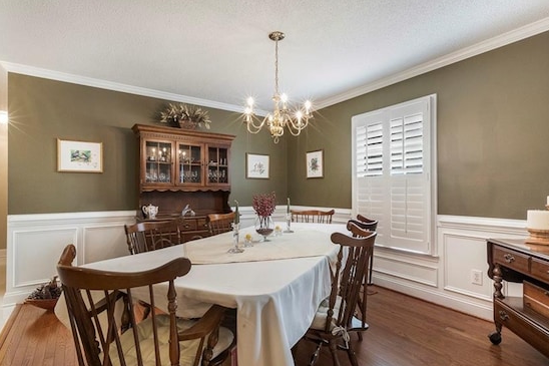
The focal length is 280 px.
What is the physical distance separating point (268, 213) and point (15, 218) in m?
2.86

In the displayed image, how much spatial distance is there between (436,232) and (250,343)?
107 inches

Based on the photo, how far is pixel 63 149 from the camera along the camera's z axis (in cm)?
327

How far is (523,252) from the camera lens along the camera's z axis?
1.97 metres

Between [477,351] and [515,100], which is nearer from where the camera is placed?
[477,351]

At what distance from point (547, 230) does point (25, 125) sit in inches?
193

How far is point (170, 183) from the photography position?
145 inches

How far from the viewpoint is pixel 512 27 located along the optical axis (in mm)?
2489

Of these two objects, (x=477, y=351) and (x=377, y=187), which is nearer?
(x=477, y=351)

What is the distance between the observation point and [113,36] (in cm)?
248

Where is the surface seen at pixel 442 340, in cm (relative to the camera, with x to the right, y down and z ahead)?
(135, 128, 230)

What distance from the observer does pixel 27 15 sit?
216 centimetres

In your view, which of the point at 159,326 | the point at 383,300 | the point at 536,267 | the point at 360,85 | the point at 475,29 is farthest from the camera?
the point at 360,85

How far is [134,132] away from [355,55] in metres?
2.82

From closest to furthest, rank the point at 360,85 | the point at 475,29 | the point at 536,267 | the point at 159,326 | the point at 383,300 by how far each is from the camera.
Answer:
the point at 159,326, the point at 536,267, the point at 475,29, the point at 383,300, the point at 360,85

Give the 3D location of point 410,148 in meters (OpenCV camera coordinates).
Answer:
(1.54, -0.38, 3.28)

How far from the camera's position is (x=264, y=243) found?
7.25 feet

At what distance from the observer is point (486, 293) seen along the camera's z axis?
8.84 ft

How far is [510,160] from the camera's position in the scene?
2.59 metres

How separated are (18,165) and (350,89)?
4106mm

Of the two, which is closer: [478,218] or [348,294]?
[348,294]

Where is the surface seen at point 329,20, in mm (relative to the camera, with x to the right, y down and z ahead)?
(432, -1291, 2293)

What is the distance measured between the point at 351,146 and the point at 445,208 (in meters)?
1.44
